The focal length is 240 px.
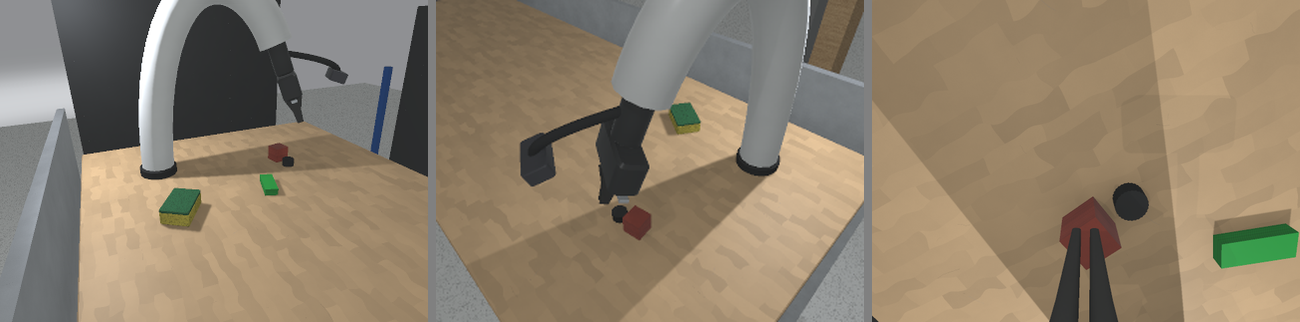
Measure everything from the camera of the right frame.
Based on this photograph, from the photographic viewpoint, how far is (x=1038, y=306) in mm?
256

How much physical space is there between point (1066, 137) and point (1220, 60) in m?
0.135

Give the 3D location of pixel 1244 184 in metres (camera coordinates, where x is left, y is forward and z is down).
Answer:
(-0.146, 0.218, 0.022)

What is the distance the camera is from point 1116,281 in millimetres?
248

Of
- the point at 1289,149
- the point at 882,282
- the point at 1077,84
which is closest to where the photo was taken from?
the point at 1077,84

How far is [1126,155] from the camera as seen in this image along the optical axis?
0.206 meters

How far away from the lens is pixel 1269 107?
197 mm

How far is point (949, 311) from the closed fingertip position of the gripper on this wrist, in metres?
0.237

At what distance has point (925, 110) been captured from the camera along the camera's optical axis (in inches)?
7.49

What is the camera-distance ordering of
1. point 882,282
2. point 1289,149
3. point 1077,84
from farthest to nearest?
point 882,282, point 1289,149, point 1077,84

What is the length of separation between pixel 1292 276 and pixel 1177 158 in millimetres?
192

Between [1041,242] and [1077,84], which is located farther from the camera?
[1041,242]

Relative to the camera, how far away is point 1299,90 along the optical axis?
0.193m

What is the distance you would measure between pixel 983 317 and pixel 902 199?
0.499 ft

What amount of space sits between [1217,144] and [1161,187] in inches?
2.39

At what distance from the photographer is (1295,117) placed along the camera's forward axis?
0.200m

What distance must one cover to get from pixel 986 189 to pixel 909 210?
0.075 metres

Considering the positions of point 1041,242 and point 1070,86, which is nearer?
point 1070,86

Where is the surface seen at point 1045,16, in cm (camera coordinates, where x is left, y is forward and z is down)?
(3.0, 17.2, -10.5)

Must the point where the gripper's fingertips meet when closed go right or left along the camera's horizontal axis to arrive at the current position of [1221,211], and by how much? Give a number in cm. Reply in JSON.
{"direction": "right", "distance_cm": 12.9}

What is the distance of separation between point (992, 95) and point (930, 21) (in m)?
0.064

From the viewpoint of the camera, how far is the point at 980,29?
0.570 feet

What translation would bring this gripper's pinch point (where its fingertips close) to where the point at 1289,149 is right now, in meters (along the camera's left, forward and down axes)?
(-0.179, 0.094, -0.046)

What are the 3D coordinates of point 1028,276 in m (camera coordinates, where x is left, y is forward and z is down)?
(0.059, 0.243, 0.117)

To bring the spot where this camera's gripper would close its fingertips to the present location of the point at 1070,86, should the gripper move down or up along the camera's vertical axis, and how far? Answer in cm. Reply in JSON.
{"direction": "up", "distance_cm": 9.5}

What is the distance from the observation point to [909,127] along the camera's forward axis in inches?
7.64

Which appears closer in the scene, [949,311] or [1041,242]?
[1041,242]
